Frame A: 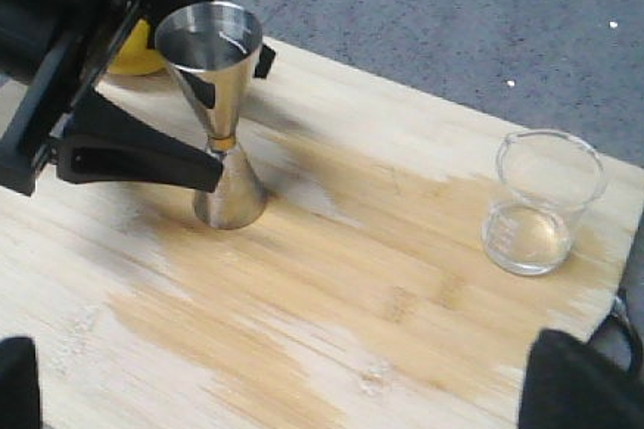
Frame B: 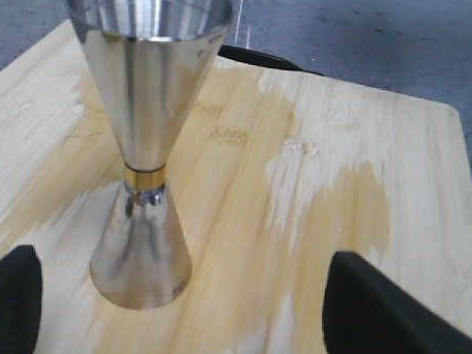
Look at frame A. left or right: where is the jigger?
Left.
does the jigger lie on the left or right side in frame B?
Left.
